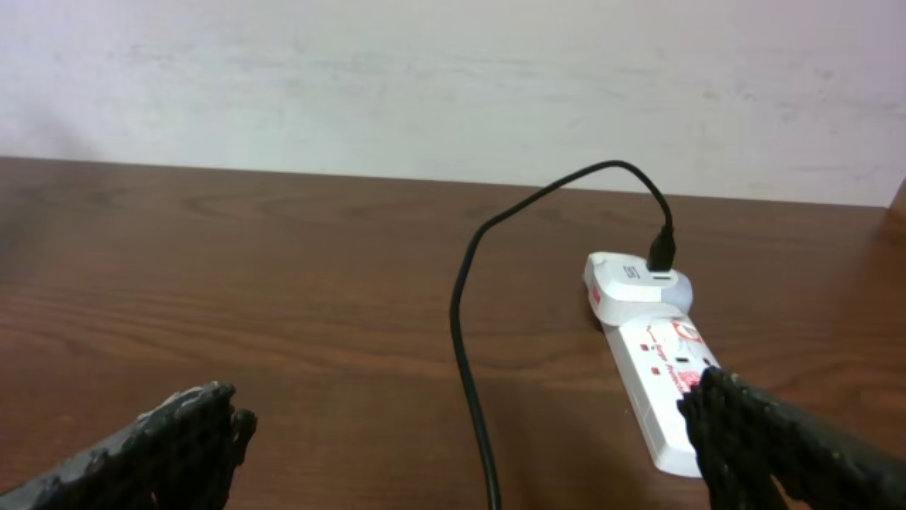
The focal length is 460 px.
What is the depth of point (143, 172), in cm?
60.2
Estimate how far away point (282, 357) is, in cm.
33.2
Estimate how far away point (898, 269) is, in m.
0.47
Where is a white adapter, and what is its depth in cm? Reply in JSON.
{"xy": [640, 299], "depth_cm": 34.9}
